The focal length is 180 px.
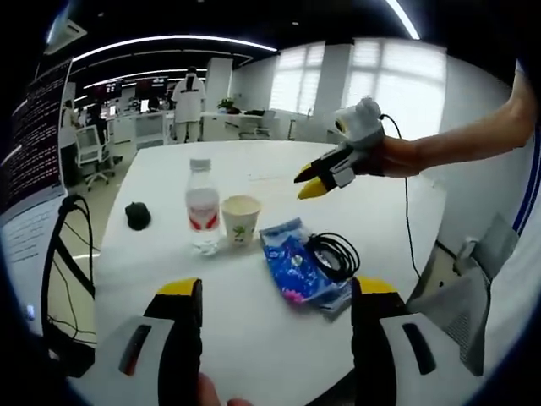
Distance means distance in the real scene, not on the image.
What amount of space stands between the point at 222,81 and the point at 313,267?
6603mm

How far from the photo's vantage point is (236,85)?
6173 mm

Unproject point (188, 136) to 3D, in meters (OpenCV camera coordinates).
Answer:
(-1.448, -1.075, 2.561)

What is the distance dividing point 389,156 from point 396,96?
9.130ft

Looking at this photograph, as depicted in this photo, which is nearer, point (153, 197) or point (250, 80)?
point (153, 197)

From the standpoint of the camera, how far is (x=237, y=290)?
0.842 feet

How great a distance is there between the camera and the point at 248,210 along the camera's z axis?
1.062ft

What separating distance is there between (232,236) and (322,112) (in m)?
3.528

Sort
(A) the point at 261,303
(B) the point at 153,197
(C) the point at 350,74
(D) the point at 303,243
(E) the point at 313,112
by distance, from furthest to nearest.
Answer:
(E) the point at 313,112
(C) the point at 350,74
(B) the point at 153,197
(D) the point at 303,243
(A) the point at 261,303

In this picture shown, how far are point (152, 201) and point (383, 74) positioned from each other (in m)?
3.301

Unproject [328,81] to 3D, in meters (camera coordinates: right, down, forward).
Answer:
(1.032, -2.367, 2.843)

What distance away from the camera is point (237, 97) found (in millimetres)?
6135

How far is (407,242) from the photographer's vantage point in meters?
0.422

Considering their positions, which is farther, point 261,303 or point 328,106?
point 328,106

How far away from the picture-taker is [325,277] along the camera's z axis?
0.260 m

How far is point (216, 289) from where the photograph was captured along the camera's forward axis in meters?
0.250

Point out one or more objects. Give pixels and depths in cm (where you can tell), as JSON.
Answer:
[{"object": "water bottle", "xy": [202, 207]}, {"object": "blue packet", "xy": [292, 266], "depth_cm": 29.0}, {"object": "paper cup", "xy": [240, 219], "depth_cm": 30.4}, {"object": "white desk", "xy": [254, 338], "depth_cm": 19.1}]

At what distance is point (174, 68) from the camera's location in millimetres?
4007
